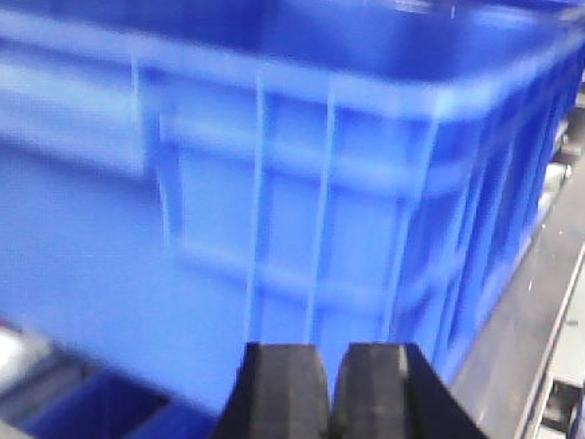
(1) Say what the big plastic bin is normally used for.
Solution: Storing or carrying items
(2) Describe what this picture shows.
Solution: A blurry close-up of a large blue plastic bin with ribbed sides, with dark gripper fingers at the bottom edge and a grey surface to the right.
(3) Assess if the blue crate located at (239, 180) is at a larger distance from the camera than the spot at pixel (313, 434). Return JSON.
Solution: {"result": true}
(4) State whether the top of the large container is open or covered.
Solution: Open
